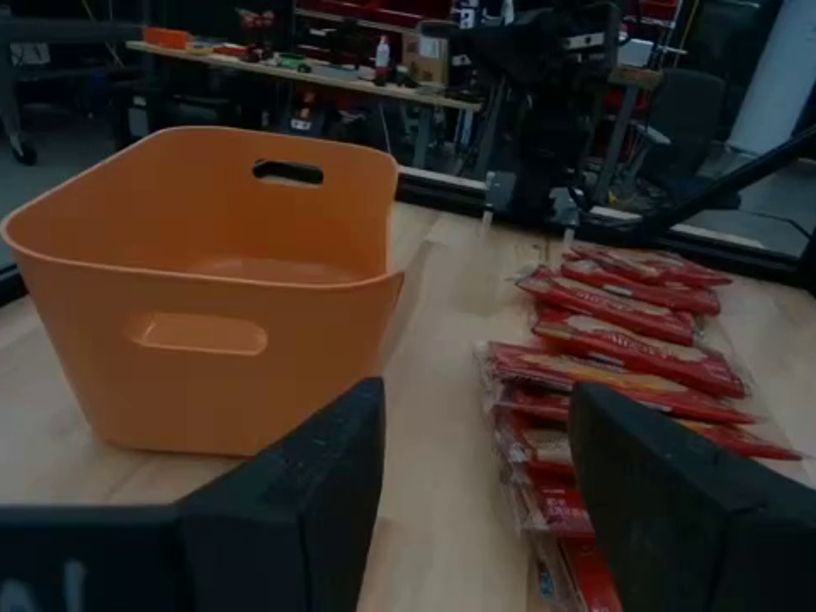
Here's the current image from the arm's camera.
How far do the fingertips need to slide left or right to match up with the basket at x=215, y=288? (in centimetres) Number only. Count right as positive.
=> -10.4
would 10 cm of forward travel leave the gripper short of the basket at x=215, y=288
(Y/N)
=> Y
